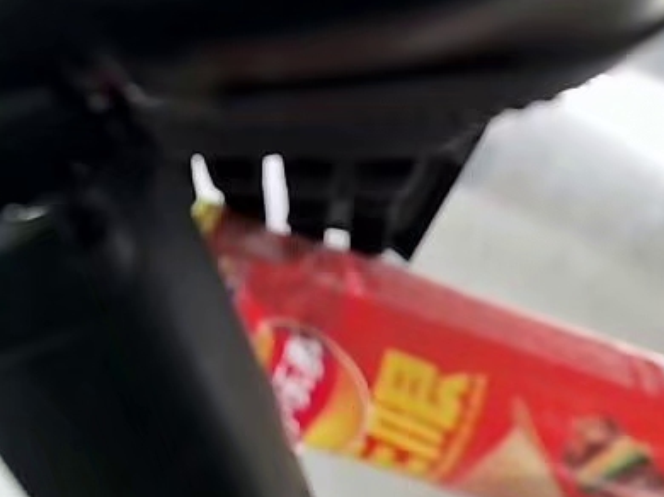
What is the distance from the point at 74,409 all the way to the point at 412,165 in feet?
0.32

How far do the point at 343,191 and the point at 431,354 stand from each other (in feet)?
0.16

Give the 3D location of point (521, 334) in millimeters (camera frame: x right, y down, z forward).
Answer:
(53, 24, 146)

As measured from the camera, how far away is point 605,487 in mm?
138

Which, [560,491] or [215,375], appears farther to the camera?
[560,491]

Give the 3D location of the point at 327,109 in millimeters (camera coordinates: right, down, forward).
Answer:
(-1, -17, 62)

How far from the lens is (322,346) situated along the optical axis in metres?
0.13

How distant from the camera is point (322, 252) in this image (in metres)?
0.15

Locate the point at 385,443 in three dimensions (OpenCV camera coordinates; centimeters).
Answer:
(1.4, 5.2, 13.6)

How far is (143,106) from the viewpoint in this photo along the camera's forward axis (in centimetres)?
6.0

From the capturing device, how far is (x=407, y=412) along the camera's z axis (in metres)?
0.13

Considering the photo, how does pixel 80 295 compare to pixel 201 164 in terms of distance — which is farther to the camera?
pixel 201 164

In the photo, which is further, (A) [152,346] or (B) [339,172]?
(B) [339,172]

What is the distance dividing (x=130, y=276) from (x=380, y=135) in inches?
1.46

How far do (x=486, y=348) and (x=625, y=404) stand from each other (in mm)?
41

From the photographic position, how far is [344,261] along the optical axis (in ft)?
0.48

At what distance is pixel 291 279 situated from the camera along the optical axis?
5.50 inches

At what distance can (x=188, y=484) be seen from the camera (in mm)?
61

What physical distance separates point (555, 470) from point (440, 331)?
0.05 m

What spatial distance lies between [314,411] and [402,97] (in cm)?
9.5

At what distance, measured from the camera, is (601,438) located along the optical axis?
5.43 inches
